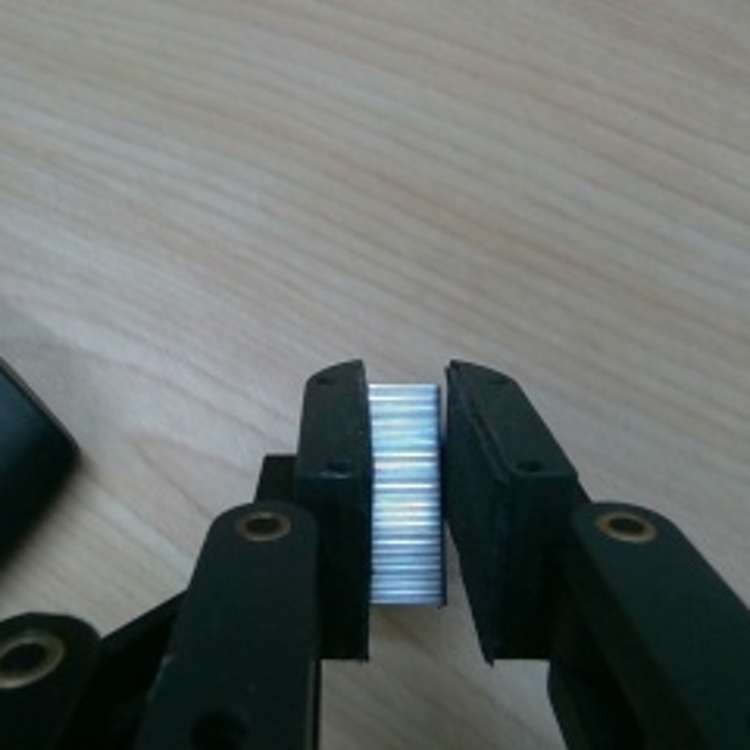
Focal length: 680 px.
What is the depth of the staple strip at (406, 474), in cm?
9.9
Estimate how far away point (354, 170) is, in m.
0.15
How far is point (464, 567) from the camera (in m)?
0.09
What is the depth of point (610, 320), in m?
0.14
